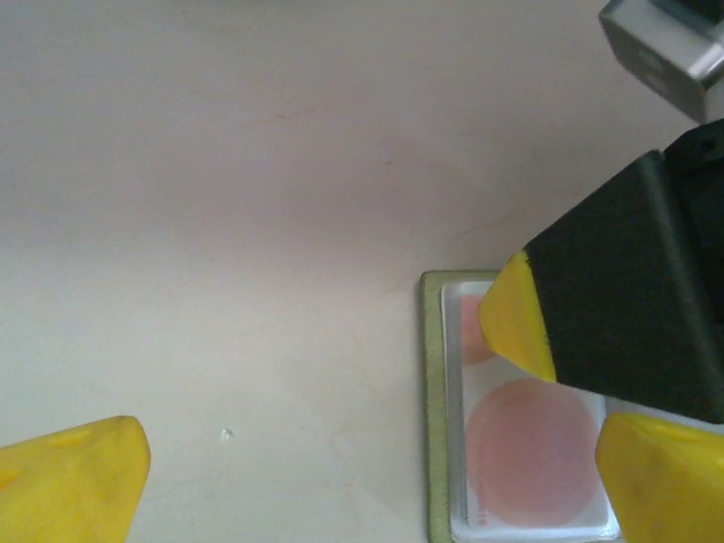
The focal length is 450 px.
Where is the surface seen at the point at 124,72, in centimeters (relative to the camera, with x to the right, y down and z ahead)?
(-10.5, -8.8, 19.8)

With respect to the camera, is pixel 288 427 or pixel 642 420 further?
pixel 288 427

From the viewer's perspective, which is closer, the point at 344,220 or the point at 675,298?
the point at 675,298

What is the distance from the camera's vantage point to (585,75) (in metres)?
0.222

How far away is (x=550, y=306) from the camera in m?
0.113

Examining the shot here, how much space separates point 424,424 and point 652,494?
0.351 feet

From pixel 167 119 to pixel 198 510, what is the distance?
0.159 m

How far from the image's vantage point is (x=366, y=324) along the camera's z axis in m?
0.184

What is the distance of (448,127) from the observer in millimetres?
208

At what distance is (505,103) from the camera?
8.42 inches

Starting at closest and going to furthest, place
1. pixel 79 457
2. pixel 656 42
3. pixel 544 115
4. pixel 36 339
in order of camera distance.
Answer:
pixel 79 457 < pixel 656 42 < pixel 36 339 < pixel 544 115

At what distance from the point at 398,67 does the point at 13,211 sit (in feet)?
0.579

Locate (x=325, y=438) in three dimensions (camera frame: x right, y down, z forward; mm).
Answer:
(-14, 64, 173)

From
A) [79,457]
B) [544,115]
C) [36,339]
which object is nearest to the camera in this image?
[79,457]

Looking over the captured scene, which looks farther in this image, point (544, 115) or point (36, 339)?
point (544, 115)

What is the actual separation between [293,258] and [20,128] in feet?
0.419

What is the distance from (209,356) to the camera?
17.6 cm

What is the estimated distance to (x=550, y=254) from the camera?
114 mm

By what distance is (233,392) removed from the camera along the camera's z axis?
0.570ft

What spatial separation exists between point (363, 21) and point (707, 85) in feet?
0.503

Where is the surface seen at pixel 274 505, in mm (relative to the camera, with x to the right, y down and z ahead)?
(-33, 87, 167)

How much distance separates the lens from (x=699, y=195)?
0.328 feet
